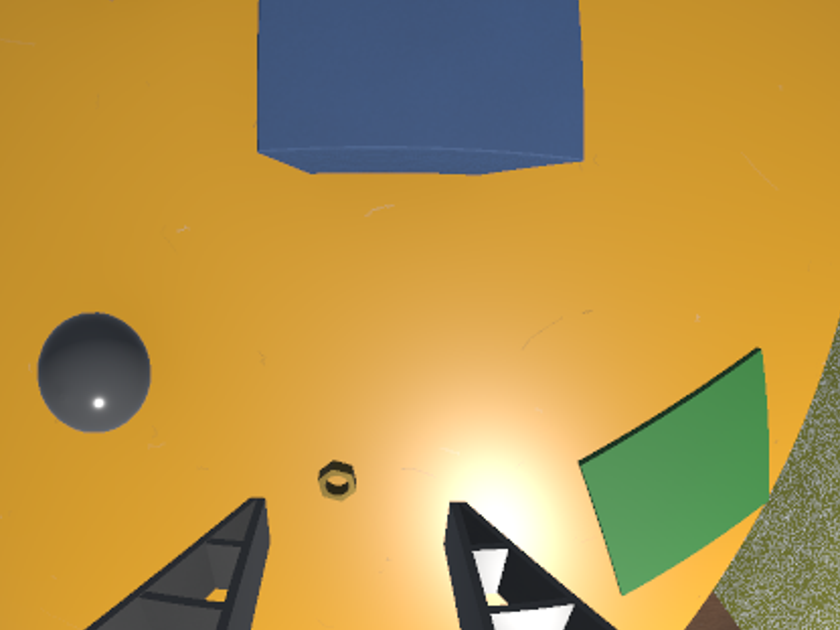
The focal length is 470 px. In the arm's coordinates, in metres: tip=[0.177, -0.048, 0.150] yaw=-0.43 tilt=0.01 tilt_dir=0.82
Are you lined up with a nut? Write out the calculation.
Nut: at (337, 489)
Spot straight below the gripper: (359, 384)
Gap right in the image ≈ -0.008 m
Gap up in the image ≈ -0.042 m
Image right, in the arm's axes = (cos(yaw), sin(yaw)) = (cos(-0.43), sin(-0.43)) = (0.909, -0.417)
Image up, in the arm's axes = (-sin(yaw), cos(yaw)) = (0.417, 0.909)
Move = gap right × image right + gap up × image up = -0.008 × (0.909, -0.417) + (-0.042) × (0.417, 0.909) = (-0.025, -0.035) m
New position = tip + move = (0.177, -0.048) + (-0.025, -0.035) = (0.152, -0.083) m
Distance to move = √((-0.025)² + (-0.035)²) = 0.043 m
Lined up (within 0.02 m)? 0.043 ≥ 0.02, so no
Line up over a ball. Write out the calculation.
Ball: at (94, 373)
Spot straight below the gripper: (359, 384)
Gap right in the image ≈ -0.077 m
Gap up in the image ≈ 0.015 m
Image right, in the arm's axes = (cos(yaw), sin(yaw)) = (cos(-0.43), sin(-0.43)) = (0.909, -0.417)
Image up, in the arm's axes = (-sin(yaw), cos(yaw)) = (0.417, 0.909)
Move = gap right × image right + gap up × image up = -0.077 × (0.909, -0.417) + 0.015 × (0.417, 0.909) = (-0.064, 0.046) m
New position = tip + move = (0.177, -0.048) + (-0.064, 0.046) = (0.113, -0.002) m
Distance to move = √((-0.064)² + 0.046²) = 0.079 m
Already lined up (within 0.02 m)? 0.079 ≥ 0.02, so no
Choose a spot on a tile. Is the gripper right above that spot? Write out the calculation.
Tile: at (683, 475)
Spot straight below the gripper: (359, 384)
Gap right in the image ≈ 0.146 m
Gap up in the image ≈ -0.043 m
Image right, in the arm's axes = (cos(yaw), sin(yaw)) = (cos(-0.43), sin(-0.43)) = (0.909, -0.417)
Image up, in the arm's axes = (-sin(yaw), cos(yaw)) = (0.417, 0.909)
Move = gap right × image right + gap up × image up = 0.146 × (0.909, -0.417) + (-0.043) × (0.417, 0.909) = (0.115, -0.100) m
New position = tip + move = (0.177, -0.048) + (0.115, -0.100) = (0.292, -0.148) m
Distance to move = √(0.115² + (-0.100)²) = 0.152 m
Lined up (within 0.02 m)? 0.152 ≥ 0.02, so no
